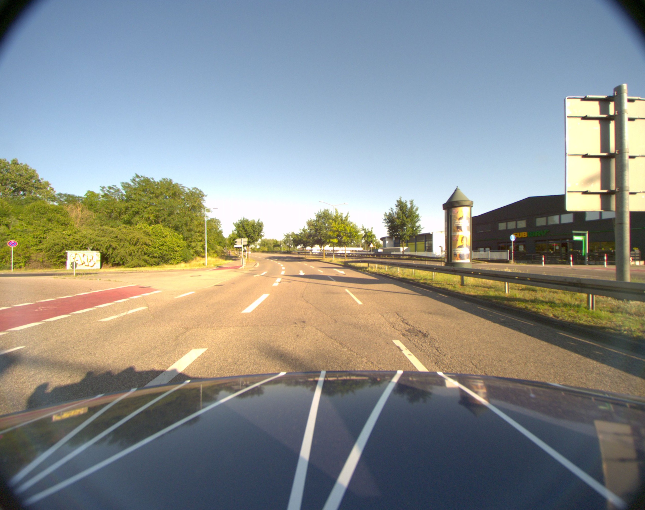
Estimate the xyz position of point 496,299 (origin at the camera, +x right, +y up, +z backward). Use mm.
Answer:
(5054, -1236, -6626)

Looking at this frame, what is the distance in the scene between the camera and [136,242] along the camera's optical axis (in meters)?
28.2

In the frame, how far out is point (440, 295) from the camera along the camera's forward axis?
322 inches

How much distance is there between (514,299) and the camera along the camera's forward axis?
6310 mm

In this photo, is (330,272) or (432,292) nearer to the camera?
(432,292)

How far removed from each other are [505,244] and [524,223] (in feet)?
11.7

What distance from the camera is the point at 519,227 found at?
30551 mm

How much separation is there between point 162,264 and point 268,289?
87.3 ft

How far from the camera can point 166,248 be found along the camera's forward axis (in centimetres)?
3006

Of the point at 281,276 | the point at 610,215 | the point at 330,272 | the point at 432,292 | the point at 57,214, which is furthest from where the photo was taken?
the point at 57,214

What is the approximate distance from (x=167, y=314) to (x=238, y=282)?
25.4ft

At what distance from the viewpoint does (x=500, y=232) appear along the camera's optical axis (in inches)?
1295

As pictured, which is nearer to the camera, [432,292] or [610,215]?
[610,215]

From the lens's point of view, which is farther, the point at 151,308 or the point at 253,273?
the point at 253,273

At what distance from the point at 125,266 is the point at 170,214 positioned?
11.6 m

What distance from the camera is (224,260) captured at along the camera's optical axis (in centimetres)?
4381

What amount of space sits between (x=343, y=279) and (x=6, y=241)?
38.3 metres

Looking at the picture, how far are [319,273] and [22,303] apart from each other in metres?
14.8

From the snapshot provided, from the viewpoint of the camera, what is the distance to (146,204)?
37.6m

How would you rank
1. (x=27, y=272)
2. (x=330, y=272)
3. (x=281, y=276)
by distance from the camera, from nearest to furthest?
(x=281, y=276) → (x=330, y=272) → (x=27, y=272)

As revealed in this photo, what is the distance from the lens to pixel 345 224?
109ft

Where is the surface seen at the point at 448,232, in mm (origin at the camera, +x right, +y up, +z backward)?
(7960, 1579, -14521)

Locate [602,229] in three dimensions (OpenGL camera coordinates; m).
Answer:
(28.84, 2.85, -23.41)
